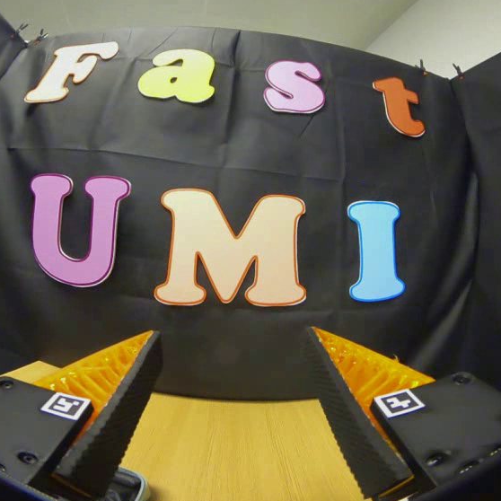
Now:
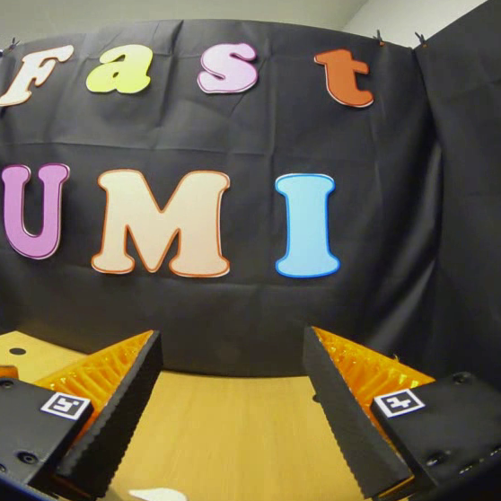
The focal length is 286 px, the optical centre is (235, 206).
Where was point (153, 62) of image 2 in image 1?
[216, 71]
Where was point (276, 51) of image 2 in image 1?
[339, 74]
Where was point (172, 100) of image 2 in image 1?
[238, 115]
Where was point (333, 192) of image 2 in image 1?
[398, 219]
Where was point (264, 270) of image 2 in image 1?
[338, 296]
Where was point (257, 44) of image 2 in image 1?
[320, 64]
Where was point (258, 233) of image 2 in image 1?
[332, 260]
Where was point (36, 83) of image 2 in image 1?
[74, 80]
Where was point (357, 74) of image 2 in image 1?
[410, 104]
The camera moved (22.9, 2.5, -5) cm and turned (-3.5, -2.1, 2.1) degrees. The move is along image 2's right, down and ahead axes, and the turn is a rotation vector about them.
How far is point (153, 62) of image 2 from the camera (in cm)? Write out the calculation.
Same point in image 1: (216, 71)
Lens distortion: too large to triangulate
Estimated depth ~ 85.2 cm
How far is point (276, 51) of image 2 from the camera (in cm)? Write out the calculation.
Same point in image 1: (339, 74)
Lens distortion: too large to triangulate
Estimated depth ~ 87.9 cm
